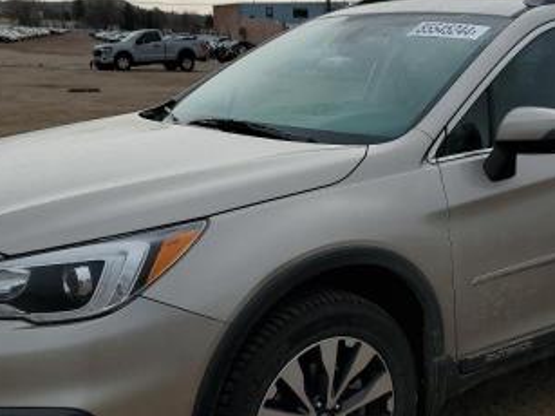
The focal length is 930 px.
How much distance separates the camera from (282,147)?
3.15m

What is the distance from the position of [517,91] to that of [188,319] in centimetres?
163

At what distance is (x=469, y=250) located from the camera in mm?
3168

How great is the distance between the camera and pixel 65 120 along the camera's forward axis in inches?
707

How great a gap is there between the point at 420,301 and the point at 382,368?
260 mm

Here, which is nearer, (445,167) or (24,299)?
(24,299)

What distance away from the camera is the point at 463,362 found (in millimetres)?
3253

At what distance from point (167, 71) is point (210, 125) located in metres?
40.9

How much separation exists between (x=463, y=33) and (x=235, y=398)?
174cm

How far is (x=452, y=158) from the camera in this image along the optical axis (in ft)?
10.4

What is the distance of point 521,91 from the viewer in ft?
11.3

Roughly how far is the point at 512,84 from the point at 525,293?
784 millimetres

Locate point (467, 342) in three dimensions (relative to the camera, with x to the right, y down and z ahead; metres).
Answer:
(0.68, 0.48, 3.25)

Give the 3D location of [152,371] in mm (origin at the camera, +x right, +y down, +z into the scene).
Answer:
(-331, 437, 2502)

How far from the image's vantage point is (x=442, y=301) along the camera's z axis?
3.12 m

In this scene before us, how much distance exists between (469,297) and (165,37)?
4168cm

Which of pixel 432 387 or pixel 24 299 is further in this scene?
pixel 432 387

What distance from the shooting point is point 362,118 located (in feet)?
11.0

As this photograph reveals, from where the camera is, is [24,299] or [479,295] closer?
[24,299]

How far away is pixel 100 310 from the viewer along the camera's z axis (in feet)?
8.10

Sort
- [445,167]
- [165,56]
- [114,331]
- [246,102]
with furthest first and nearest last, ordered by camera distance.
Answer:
1. [165,56]
2. [246,102]
3. [445,167]
4. [114,331]

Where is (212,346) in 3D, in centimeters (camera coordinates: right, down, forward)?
(-18, 38, 257)

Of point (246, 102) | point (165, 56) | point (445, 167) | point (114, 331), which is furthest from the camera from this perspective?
point (165, 56)
